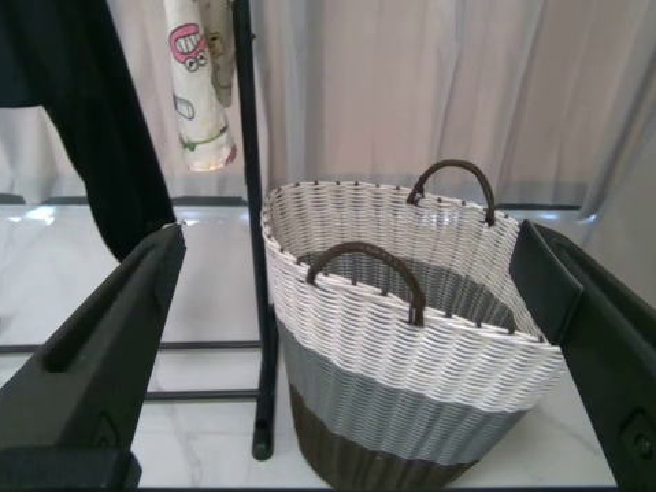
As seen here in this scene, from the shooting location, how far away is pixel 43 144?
1.51m

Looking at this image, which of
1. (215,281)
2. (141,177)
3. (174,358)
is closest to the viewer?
(141,177)

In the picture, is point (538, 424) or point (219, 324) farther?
point (219, 324)

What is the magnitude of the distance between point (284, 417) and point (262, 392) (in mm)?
69

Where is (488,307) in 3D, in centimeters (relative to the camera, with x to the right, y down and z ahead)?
(27.9, 10.8, 77.6)

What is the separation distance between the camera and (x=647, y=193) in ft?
3.78

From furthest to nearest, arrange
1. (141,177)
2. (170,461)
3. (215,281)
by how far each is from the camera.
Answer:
1. (215,281)
2. (170,461)
3. (141,177)

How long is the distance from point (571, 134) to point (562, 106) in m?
0.12

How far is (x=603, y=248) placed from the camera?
4.225ft

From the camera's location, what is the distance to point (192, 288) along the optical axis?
1.23m

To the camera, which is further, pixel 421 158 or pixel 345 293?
pixel 421 158

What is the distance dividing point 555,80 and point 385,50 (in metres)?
0.56

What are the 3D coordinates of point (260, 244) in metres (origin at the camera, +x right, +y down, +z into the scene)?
(-0.121, -0.002, 0.797)

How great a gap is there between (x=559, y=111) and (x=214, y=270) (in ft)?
4.06

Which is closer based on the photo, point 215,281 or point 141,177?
point 141,177

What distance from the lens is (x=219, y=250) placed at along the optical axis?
1390 millimetres

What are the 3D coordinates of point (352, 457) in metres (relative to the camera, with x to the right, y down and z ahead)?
(0.039, 0.332, 0.693)

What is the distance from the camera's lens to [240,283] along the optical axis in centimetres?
126.4

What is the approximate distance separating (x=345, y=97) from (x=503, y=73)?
1.631 feet

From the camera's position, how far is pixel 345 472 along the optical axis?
0.72 meters

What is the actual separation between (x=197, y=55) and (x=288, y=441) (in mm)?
702

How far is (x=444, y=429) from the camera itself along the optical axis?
1.994 feet

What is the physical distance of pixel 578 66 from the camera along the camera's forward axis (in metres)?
1.41
